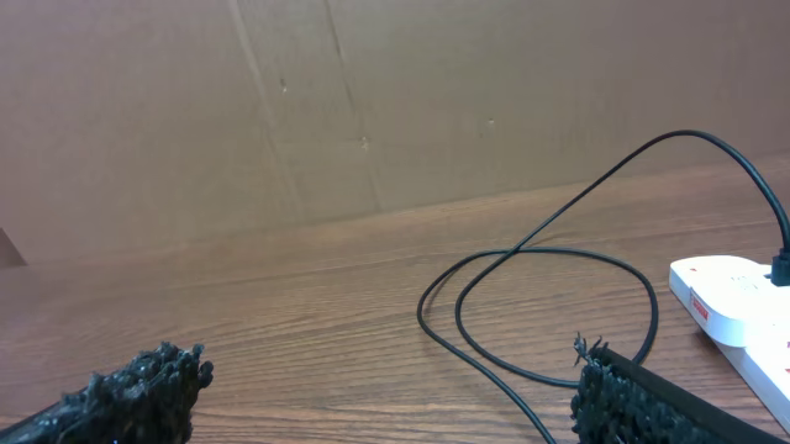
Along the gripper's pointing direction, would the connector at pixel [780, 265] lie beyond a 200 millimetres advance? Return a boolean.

False

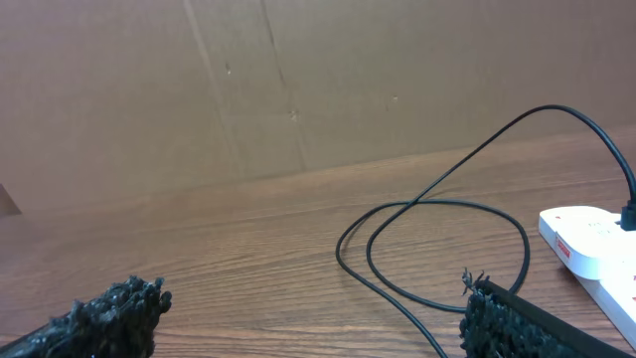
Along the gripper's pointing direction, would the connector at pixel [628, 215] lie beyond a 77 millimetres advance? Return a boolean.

True

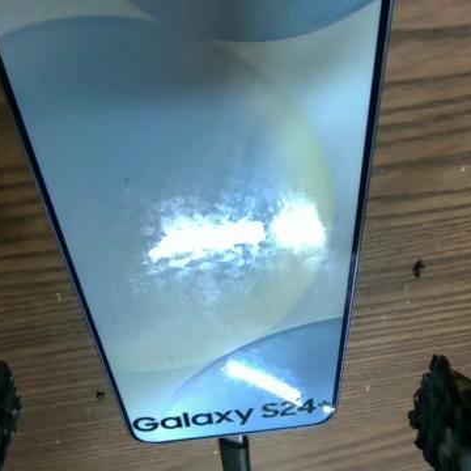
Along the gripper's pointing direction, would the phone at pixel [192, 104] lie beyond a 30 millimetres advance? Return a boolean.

False

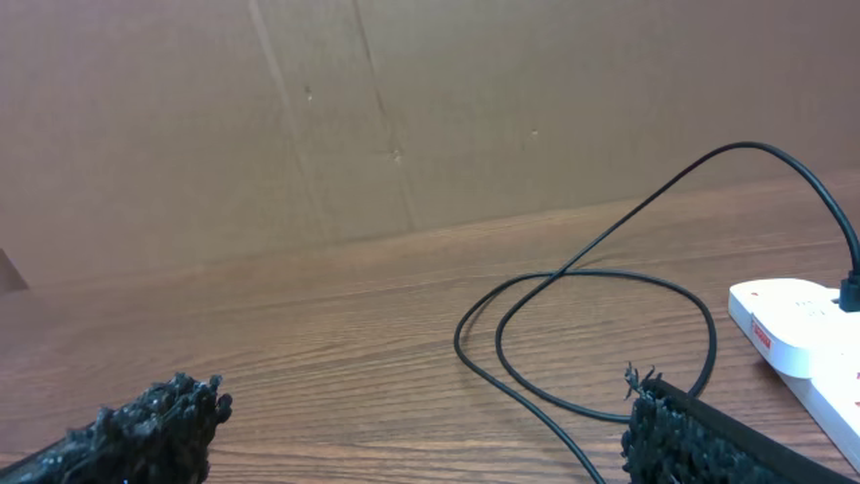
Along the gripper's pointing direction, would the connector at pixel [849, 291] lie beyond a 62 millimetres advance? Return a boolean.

True

